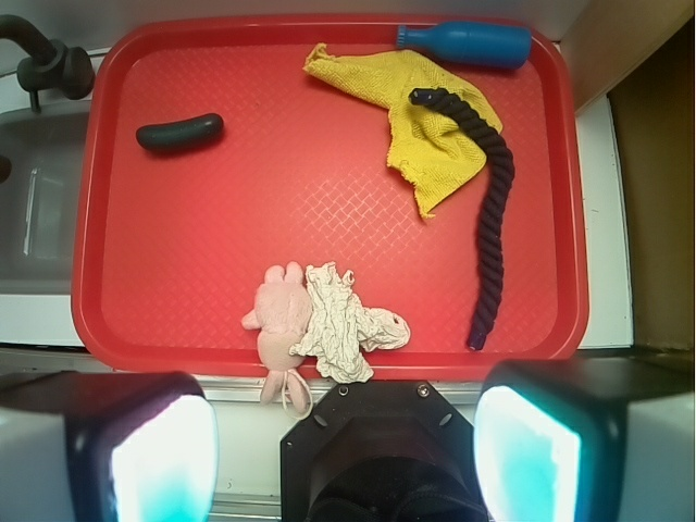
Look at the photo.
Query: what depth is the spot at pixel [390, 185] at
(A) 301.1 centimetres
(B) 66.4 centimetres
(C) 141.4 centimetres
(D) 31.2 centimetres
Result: D
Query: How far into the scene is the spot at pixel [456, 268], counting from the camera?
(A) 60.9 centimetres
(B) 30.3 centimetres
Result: B
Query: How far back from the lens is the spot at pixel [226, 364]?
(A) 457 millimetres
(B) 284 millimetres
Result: B
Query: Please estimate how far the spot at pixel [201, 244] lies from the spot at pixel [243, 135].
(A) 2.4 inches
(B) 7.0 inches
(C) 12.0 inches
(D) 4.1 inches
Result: D
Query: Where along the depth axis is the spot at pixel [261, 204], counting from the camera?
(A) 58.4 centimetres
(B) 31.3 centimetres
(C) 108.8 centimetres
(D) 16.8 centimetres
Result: B
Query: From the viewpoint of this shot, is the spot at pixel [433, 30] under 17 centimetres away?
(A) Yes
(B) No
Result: B
